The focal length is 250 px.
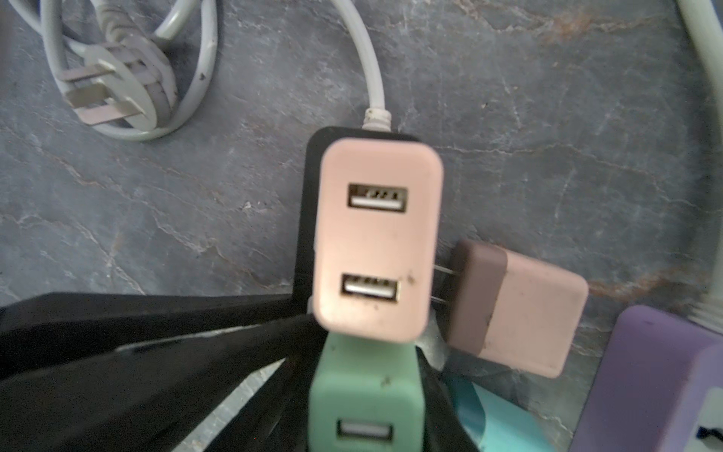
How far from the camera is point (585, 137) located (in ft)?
0.375

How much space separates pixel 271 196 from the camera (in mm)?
137

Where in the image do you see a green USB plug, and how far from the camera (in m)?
[364,391], 0.059 m

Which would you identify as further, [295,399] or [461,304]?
[461,304]

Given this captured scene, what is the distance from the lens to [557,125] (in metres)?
0.116

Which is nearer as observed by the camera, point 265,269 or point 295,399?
point 295,399

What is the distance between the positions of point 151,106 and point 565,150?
19.0 cm

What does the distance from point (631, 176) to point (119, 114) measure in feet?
0.759

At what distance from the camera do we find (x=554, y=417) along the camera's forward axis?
123mm

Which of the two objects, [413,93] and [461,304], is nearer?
[461,304]

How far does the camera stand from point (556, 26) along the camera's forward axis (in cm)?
11.3

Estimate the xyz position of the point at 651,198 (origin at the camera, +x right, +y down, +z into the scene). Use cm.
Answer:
(12.7, -0.8, 11.2)

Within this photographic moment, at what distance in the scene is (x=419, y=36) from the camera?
0.400ft

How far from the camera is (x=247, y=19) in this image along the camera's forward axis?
0.437 feet

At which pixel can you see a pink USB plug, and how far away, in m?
(378, 238), 0.053 m

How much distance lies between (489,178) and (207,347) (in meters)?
0.126

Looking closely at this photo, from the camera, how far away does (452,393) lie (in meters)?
0.115

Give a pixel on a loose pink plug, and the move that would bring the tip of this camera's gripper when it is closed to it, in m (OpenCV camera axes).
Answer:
(516, 309), offset (0.059, -0.017, 0.003)

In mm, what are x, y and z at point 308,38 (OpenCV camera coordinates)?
(-29, -85, 129)

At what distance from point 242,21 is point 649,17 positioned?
0.621 feet
